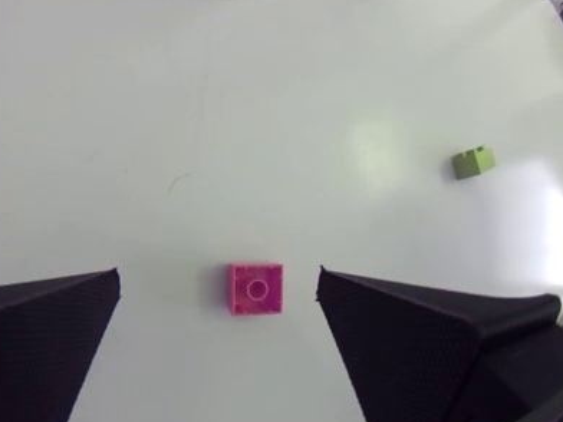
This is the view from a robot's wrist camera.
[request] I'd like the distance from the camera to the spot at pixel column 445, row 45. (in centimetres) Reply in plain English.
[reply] From where the picture was taken, the spot at pixel column 445, row 45 is about 30.0 centimetres away.
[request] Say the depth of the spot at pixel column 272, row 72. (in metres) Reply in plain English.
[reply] From the lens, the spot at pixel column 272, row 72 is about 0.233 metres away.
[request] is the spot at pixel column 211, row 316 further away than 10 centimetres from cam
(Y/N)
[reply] Y.
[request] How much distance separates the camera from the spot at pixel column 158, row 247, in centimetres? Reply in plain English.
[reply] From the lens, the spot at pixel column 158, row 247 is about 20.0 centimetres away.
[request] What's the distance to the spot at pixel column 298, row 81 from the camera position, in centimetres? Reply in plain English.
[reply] From the lens, the spot at pixel column 298, row 81 is about 23.8 centimetres away.
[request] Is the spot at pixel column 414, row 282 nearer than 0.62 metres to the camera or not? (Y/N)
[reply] Y.
